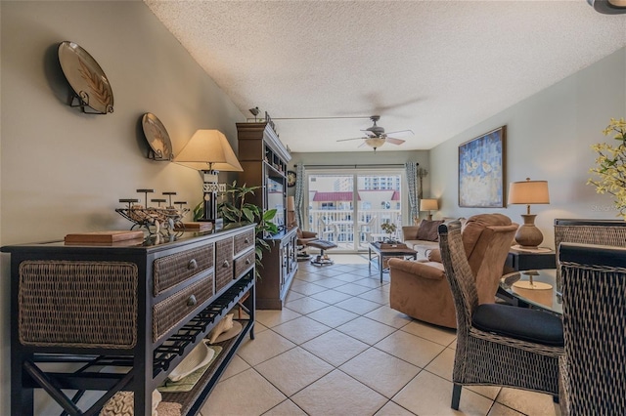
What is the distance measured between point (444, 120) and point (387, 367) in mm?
3800

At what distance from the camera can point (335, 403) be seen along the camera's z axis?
1.55 metres

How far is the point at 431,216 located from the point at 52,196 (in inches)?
247

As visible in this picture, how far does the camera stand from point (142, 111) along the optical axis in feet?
5.54

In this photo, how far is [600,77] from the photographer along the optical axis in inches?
95.7

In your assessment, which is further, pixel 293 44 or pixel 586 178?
pixel 586 178

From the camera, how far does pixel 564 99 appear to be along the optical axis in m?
2.79

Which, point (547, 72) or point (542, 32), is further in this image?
point (547, 72)

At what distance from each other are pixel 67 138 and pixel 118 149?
31 cm

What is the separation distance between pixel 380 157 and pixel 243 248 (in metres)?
5.23

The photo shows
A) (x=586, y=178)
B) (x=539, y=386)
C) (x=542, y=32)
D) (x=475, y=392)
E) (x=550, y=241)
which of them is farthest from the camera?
(x=550, y=241)

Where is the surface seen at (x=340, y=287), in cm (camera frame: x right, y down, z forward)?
(40, 115, 377)

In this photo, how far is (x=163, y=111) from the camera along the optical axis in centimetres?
192

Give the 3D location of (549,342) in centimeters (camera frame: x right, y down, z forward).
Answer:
(117, 67, 129)

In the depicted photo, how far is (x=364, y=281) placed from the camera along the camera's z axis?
4055 millimetres

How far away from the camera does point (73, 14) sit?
1.22m

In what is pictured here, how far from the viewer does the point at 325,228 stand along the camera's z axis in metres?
6.78

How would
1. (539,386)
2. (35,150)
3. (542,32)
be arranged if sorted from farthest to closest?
(542,32)
(539,386)
(35,150)

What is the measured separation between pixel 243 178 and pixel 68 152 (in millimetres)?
1999

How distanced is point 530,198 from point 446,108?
63.7 inches

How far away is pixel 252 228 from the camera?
230 cm

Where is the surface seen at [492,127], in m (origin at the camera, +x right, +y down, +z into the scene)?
(2.79, -1.25, 4.04)
